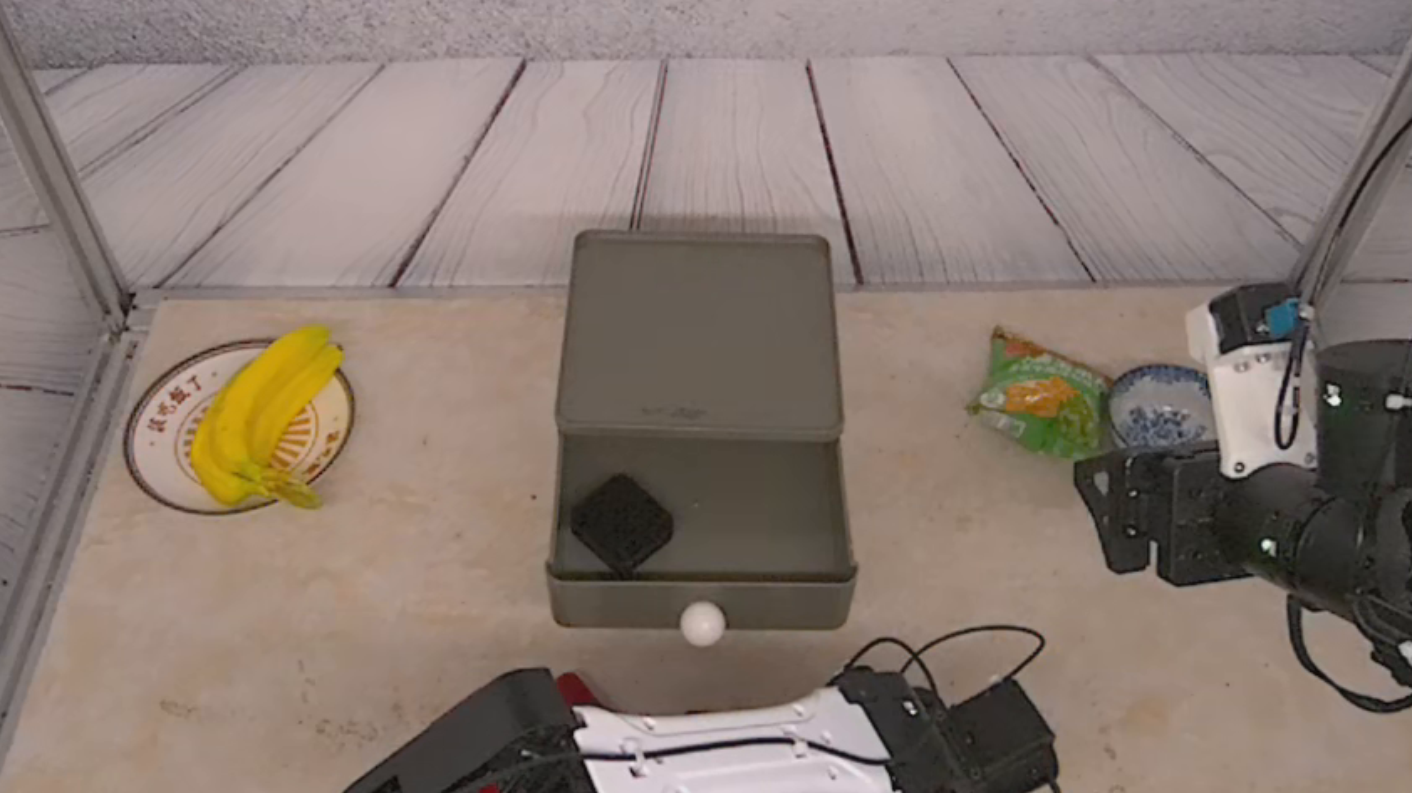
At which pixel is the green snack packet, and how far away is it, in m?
(1055, 403), 1.089 m
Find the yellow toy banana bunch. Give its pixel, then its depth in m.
(238, 448), 1.051 m
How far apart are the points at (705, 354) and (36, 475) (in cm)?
65.7
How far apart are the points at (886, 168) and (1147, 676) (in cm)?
49.3
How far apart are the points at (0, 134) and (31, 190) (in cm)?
6.3
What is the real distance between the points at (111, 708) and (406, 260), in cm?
49.5
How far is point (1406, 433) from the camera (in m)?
0.506
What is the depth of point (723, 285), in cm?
94.5
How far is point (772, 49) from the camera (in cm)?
107.9
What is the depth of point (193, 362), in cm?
116.2
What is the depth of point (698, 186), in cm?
118.2
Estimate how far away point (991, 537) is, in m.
1.061
